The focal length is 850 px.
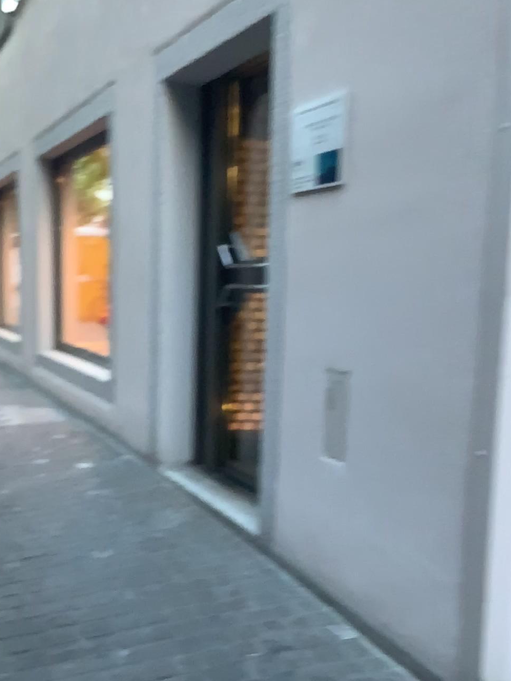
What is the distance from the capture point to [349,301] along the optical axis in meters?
2.82

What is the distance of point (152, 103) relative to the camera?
15.4 ft

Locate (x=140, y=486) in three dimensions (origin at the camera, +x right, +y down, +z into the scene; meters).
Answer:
(-0.59, 0.75, 4.34)

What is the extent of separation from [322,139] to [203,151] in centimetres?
160

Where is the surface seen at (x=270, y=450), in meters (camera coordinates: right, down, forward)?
(0.06, 0.44, 3.38)

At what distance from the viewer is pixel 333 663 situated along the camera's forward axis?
2.49 m

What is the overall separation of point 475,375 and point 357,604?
0.95 meters

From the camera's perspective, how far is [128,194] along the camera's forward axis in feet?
16.3

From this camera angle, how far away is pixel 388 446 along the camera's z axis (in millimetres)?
2610

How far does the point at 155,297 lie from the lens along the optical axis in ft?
15.3

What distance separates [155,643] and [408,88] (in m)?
1.84

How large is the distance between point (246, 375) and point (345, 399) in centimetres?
154

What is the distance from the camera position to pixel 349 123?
9.28 feet

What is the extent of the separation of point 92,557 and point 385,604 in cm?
126

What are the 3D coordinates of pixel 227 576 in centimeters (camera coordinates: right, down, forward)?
(-11, 89, 314)

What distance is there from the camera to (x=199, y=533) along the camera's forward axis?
3631mm

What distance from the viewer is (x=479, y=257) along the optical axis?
2.23 metres

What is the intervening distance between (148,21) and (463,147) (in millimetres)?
2932
